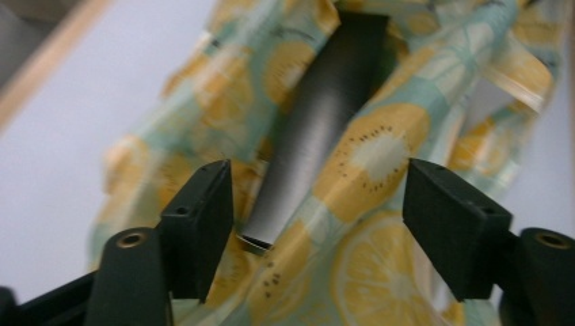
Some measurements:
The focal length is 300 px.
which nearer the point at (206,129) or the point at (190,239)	The point at (190,239).
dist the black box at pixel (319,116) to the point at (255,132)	4.1 centimeters.
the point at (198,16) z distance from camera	31.9 centimeters.
